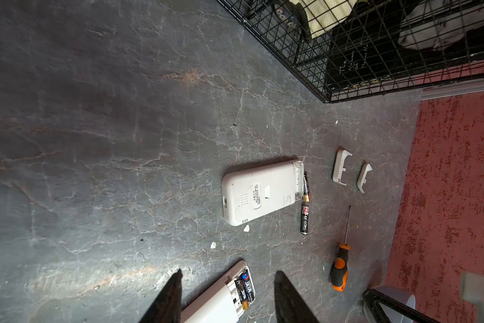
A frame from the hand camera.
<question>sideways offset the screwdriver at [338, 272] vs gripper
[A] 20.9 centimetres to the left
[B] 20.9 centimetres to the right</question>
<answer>[B] 20.9 centimetres to the right</answer>
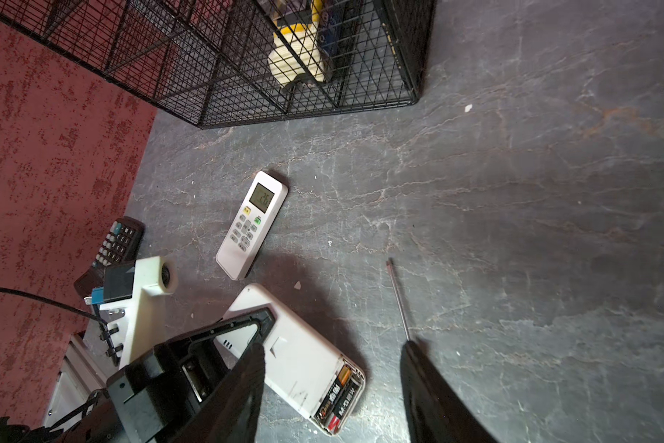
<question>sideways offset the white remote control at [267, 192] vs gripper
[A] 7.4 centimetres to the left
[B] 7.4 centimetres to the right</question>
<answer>[A] 7.4 centimetres to the left</answer>
